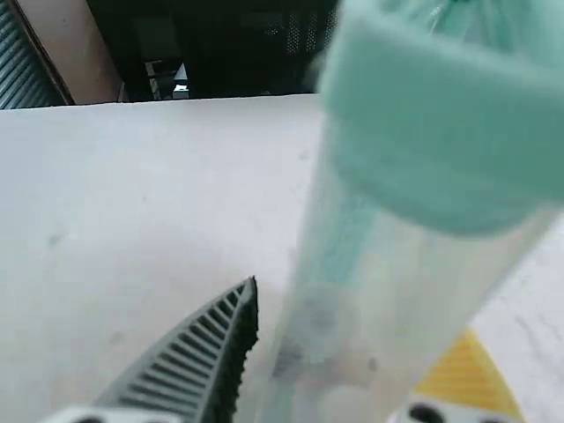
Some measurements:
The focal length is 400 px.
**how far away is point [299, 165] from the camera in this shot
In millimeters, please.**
Roughly 378 mm from the viewpoint.

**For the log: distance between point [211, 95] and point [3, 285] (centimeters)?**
Around 46.6 cm, point to point.

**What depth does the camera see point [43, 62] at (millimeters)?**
It's 894 mm away.

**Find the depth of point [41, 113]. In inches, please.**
Maybe 17.3 in.

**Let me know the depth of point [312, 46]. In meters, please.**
About 0.581 m from the camera.

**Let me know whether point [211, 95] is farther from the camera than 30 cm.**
Yes

